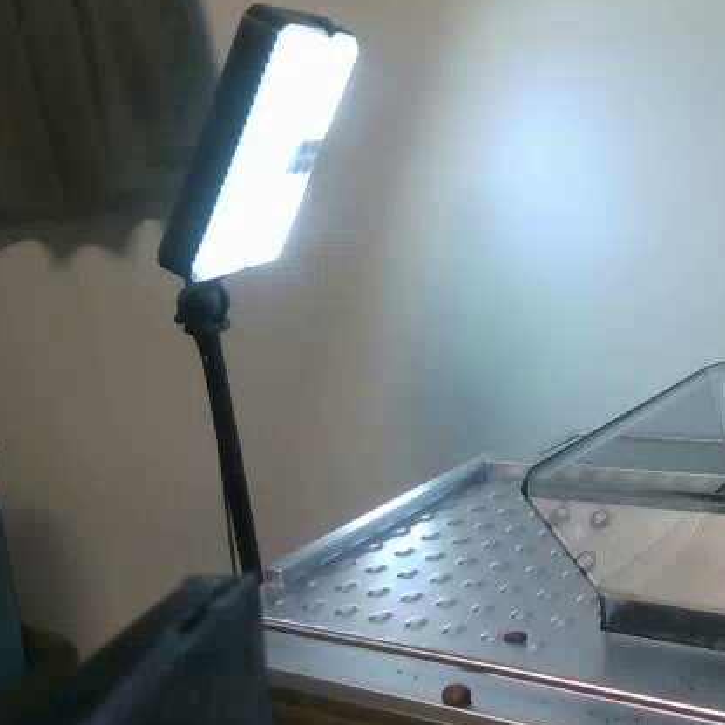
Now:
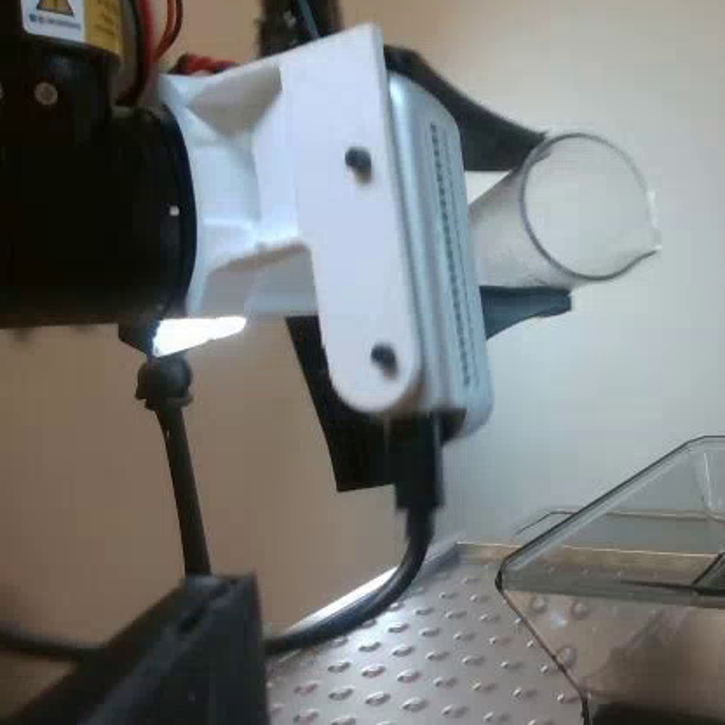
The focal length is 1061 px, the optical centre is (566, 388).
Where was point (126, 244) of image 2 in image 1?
moved
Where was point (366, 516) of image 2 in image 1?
[396, 441]
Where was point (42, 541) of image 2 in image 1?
[82, 458]
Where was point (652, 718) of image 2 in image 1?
[664, 616]
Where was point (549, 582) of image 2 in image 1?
[573, 487]
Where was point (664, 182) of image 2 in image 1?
[695, 114]
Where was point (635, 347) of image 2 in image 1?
[661, 280]
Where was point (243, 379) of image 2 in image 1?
[276, 304]
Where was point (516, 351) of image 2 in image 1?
[544, 281]
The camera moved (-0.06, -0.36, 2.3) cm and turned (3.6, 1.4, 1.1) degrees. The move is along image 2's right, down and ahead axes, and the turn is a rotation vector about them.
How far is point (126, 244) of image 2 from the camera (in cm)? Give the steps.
Match in image 1: it moved, so can't triangulate
Depth by eye: about 26.4 cm
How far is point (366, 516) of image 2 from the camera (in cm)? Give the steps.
Match in image 1: (396, 441)
Lens distortion: small
Corrected for the turn = (396, 441) rotated by (-3.6, -1.4, -1.1) degrees = (370, 512)
Parallax in x = 370 - 366 = 4 px, too small to triangulate
Depth by eye: about 148.6 cm
